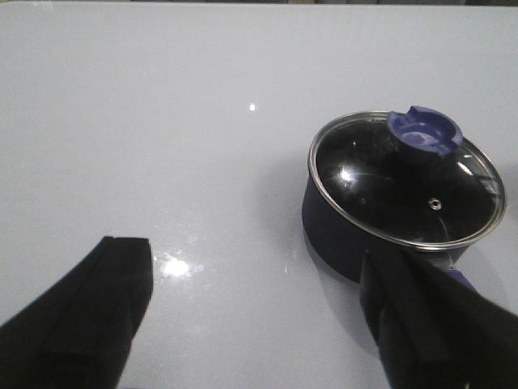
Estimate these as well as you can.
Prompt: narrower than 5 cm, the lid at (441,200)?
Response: No

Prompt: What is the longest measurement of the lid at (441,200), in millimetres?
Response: The object referred to as the lid at (441,200) is roughly 164 mm long.

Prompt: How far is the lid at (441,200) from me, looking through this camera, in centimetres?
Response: The z-distance from the camera to the lid at (441,200) is 33.1 cm.

